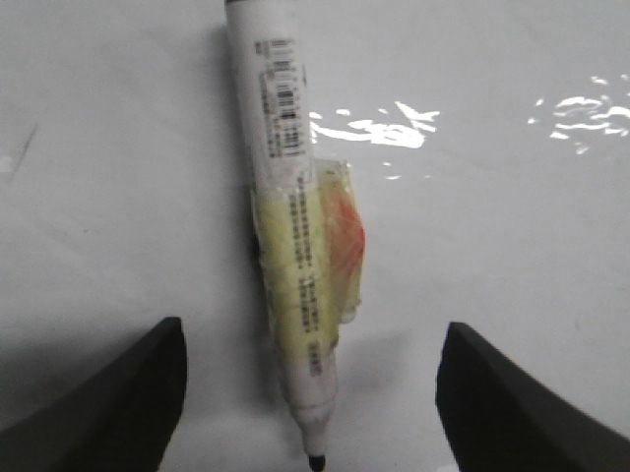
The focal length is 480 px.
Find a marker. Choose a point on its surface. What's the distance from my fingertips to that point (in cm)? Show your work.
Where the fingertips would meet: at (314, 354), depth ≈ 11.6 cm
Marker: at (305, 317), depth ≈ 12.1 cm
Ahead = object depth − fingertip depth = 12.1 − 11.6 = 0.5 cm
Right of the fingertips ≈ -0.2 cm
Down from the fingertips ≈ -0.8 cm
Total distance = √(ahead² + right² + down²) = √(0.5² + (-0.2)² + (-0.8)²) = 1.0 cm
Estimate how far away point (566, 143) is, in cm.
14.7
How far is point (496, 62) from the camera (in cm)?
13.8
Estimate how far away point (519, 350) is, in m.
0.161
